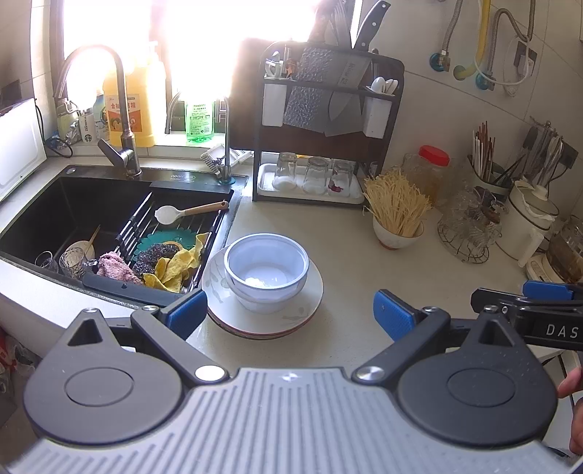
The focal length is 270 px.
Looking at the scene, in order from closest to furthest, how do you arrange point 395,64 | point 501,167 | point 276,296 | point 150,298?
point 276,296, point 150,298, point 395,64, point 501,167

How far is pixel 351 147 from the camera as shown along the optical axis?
23.76 inches

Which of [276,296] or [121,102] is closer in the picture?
[276,296]

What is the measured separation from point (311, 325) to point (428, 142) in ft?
1.980

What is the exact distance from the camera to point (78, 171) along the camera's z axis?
2.251ft

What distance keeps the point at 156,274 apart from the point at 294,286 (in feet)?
1.001

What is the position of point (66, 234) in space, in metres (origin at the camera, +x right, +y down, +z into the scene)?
(-0.787, 0.017, 0.716)

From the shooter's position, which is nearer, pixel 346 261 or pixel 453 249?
pixel 346 261

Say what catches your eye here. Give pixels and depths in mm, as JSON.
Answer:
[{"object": "counter", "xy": [346, 263], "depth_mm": 523}, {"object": "dark knife rack", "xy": [327, 120], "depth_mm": 542}, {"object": "plates", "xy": [302, 310], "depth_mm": 374}, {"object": "bowls", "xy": [266, 267], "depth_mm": 428}, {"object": "black sink", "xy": [72, 203], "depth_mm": 715}]

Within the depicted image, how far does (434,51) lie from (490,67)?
0.173m

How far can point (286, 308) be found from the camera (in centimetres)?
37.4

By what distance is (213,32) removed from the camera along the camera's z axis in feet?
2.033

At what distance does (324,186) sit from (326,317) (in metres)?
0.372

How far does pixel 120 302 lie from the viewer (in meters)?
0.383

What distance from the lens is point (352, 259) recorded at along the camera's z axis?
53.4 centimetres

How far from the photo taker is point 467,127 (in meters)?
0.639

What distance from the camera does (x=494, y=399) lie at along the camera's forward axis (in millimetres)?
40

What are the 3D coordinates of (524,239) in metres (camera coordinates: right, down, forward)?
(0.639, 0.027, 0.546)
